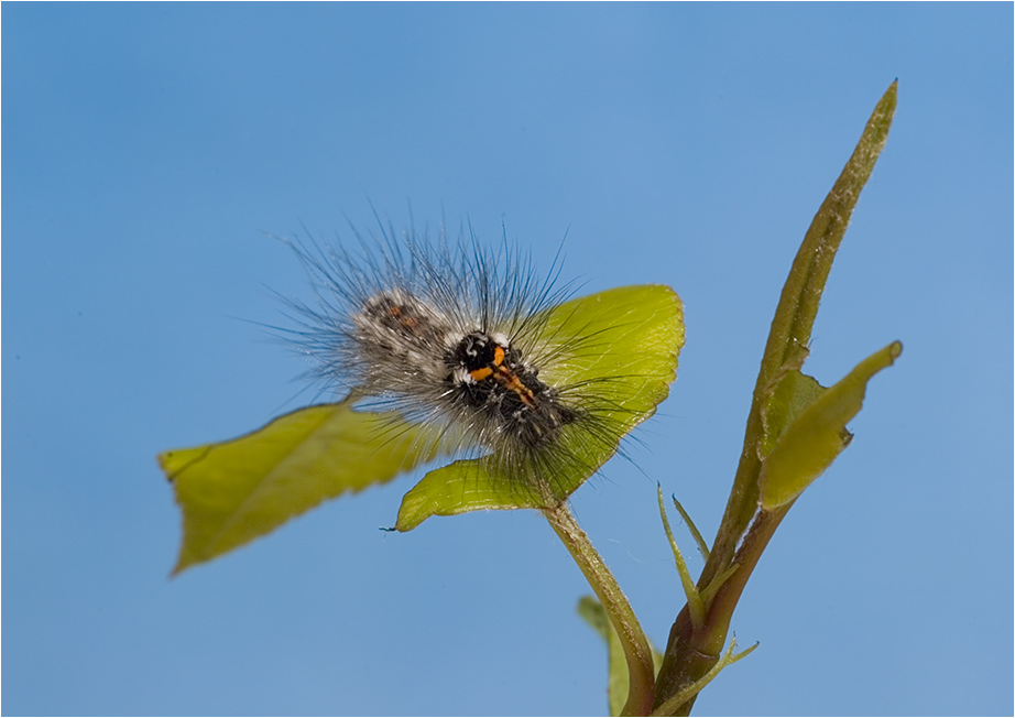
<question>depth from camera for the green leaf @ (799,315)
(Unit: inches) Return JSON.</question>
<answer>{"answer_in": 1.9}</answer>
